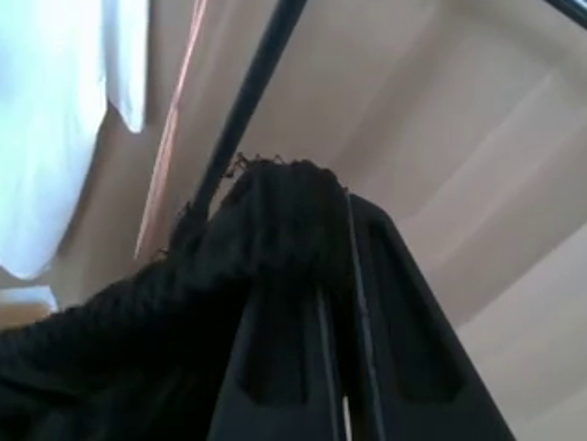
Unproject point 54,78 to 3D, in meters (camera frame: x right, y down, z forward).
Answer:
(-0.285, -0.169, 0.716)

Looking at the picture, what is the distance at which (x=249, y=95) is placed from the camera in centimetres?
48.4

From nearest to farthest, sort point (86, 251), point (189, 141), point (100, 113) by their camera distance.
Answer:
point (100, 113), point (189, 141), point (86, 251)

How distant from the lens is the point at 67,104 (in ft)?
2.411

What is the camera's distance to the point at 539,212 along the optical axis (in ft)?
2.285

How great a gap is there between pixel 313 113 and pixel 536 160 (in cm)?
26.5

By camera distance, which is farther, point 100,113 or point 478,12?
point 100,113

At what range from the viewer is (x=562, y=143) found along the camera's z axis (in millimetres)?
644

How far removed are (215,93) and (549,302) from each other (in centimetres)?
51.0

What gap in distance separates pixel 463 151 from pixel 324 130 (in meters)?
0.178

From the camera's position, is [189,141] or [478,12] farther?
[189,141]

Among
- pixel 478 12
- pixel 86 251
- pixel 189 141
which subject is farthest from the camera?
pixel 86 251

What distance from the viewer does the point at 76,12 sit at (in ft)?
2.131

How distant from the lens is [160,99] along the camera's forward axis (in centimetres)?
85.6

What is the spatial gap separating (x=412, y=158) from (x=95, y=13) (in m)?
0.397

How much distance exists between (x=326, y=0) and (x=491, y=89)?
199mm

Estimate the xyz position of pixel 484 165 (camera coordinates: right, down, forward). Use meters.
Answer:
(0.217, -0.062, 0.695)

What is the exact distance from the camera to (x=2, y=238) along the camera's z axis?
0.965 m

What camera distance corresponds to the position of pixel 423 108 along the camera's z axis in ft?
2.292

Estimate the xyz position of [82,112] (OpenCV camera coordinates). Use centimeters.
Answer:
(-25.5, -13.1, 72.5)

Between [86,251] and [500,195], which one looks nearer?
[500,195]

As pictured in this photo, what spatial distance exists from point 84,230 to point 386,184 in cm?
59.8

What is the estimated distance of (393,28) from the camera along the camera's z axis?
25.85 inches
